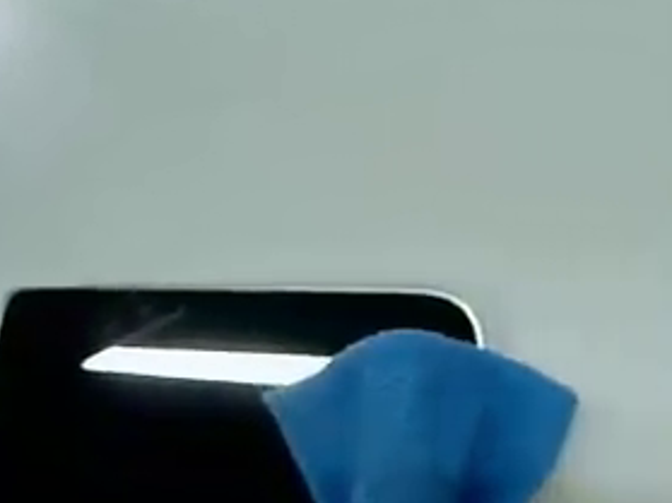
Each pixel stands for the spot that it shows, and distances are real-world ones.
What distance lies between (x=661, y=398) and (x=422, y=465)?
7.5 centimetres

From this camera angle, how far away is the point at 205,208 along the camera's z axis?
0.196 m

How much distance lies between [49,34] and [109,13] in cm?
8.6

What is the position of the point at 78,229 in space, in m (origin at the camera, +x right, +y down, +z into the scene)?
(-0.125, -0.015, 0.225)

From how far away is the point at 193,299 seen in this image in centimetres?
17.5

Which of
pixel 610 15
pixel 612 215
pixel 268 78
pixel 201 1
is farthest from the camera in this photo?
pixel 201 1

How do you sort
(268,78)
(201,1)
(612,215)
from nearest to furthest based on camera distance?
1. (612,215)
2. (268,78)
3. (201,1)

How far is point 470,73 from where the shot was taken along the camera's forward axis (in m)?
0.178

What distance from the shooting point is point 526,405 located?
102mm

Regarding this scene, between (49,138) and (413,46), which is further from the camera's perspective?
(49,138)

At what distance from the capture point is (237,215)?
0.620 feet

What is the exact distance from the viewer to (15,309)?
0.218 m

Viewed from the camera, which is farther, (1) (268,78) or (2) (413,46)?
(1) (268,78)

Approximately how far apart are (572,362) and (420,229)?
0.062 m

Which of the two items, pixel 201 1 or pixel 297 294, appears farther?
pixel 201 1

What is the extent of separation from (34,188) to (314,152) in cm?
18.2

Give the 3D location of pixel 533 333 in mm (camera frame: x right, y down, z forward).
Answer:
(56, 22, 134)

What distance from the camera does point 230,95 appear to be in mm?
219

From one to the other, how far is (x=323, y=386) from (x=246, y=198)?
0.098 meters

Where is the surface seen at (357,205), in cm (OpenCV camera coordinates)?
(0.7, -1.6, 17.1)

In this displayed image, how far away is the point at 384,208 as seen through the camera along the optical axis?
16.7cm

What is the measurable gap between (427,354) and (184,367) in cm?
9.7

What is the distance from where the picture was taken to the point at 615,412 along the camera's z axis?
11.7cm
